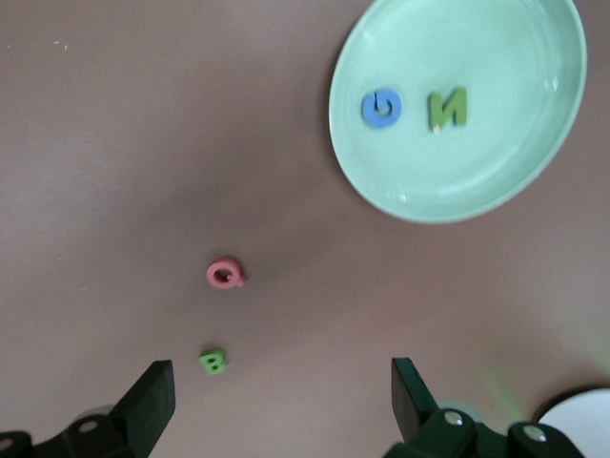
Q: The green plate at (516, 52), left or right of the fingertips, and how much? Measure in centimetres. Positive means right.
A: +17.7
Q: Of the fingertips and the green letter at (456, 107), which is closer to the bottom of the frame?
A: the fingertips
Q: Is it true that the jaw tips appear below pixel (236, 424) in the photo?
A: no
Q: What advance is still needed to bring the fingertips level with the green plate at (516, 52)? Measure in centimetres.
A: 14.5
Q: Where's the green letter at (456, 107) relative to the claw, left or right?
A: right
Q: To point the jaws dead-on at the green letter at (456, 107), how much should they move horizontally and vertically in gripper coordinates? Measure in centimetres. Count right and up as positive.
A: [+13.4, +14.4]
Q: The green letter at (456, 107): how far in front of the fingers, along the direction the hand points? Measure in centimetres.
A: 15.3
